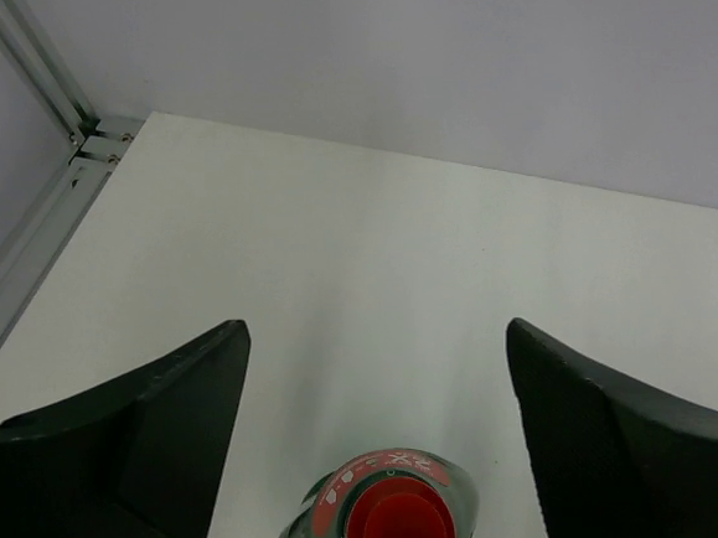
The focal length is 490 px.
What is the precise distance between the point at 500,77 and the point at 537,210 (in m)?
0.122

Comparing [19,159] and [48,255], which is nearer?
[48,255]

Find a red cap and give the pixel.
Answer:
(397, 528)

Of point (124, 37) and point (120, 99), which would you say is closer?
point (124, 37)

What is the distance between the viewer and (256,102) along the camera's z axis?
450 mm

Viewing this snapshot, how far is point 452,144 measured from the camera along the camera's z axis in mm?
435

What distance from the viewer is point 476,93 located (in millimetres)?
383

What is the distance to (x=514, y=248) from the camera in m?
0.405

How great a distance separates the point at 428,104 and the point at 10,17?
0.360m

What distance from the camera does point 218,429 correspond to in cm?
12.5

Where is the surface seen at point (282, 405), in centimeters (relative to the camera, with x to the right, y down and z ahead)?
(-5.4, 9.7, 34.3)

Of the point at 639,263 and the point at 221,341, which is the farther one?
the point at 639,263

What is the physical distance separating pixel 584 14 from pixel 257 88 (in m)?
0.269

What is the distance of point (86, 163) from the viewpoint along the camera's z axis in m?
0.493

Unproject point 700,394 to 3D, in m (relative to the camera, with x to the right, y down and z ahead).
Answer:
(0.246, 0.091, 0.340)

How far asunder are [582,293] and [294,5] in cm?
31.3

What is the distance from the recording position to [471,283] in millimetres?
389

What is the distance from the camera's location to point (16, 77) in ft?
1.458
